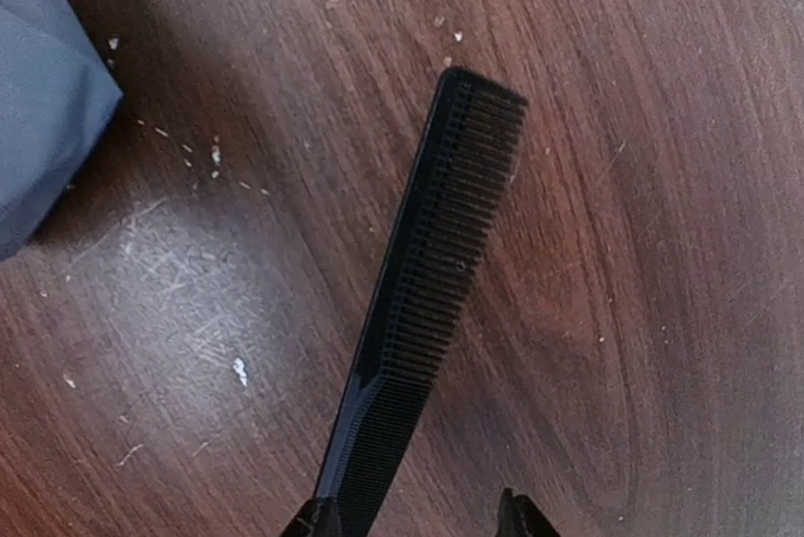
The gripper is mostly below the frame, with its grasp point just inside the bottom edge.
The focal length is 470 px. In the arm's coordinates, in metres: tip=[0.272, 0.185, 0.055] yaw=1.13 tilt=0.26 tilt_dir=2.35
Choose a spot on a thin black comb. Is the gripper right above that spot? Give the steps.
Thin black comb: pixel (470, 137)
Going straight down, the gripper lands at: (403, 423)
Gap right in the picture ≈ 0.019 m
Gap up in the picture ≈ 0.082 m
Picture right, in the arm's axes = (cos(yaw), sin(yaw)) = (cos(1.13), sin(1.13)) = (0.427, 0.904)
Picture up, in the arm's axes = (-sin(yaw), cos(yaw)) = (-0.904, 0.427)
Move = gap right · picture right + gap up · picture up = 0.019 · (0.427, 0.904) + 0.082 · (-0.904, 0.427) = (-0.066, 0.052) m
Goal = tip + move = (0.272, 0.185) + (-0.066, 0.052) = (0.206, 0.237) m
Distance to move = √((-0.066)² + 0.052²) = 0.084 m
Lined up (within 0.02 m)? 0.084 ≥ 0.02, so no
